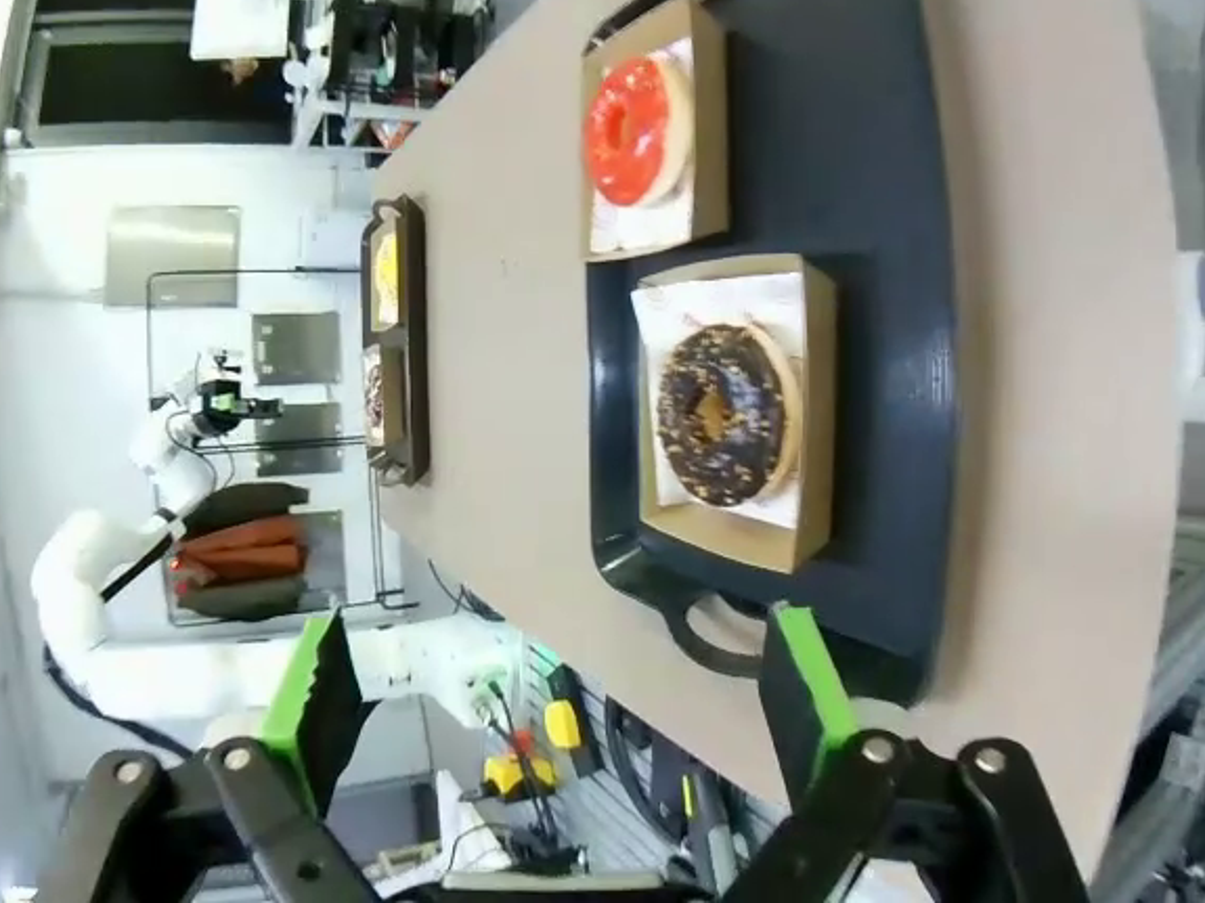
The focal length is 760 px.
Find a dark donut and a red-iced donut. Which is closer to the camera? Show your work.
Dark donut: pixel (721, 409), depth ≈ 38.1 cm
Red-iced donut: pixel (638, 122), depth ≈ 42.6 cm
Depths: 38.1 < 42.6
Closer to the camera: dark donut
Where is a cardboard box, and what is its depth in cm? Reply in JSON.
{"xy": [751, 541], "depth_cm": 37.1}
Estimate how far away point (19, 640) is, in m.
3.79
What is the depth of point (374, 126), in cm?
371.9
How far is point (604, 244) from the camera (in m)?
0.49
